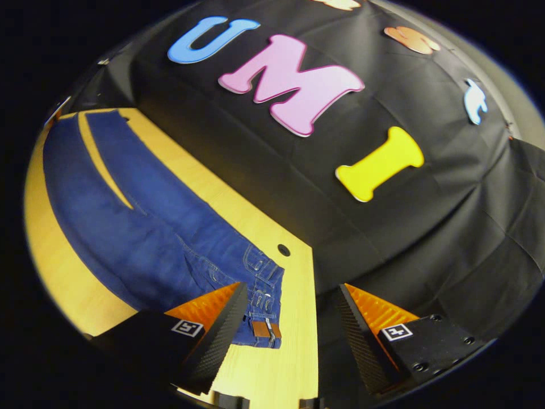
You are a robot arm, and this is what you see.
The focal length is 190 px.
the jeans at (151, 239) distance from viewpoint	28 cm
more distant: the point at (221, 267) or the black cloth wall at (377, 227)	The black cloth wall at (377, 227)
range to the waist at (263, 309)	32 cm
the point at (314, 213) vs the point at (313, 97) nearer	The point at (313, 97)
depth of the point at (340, 154)	49 cm
the point at (430, 154) depth from viewpoint	40 cm
distance from camera to the point at (212, 249)	37 cm
depth reading for the point at (359, 146)	46 cm
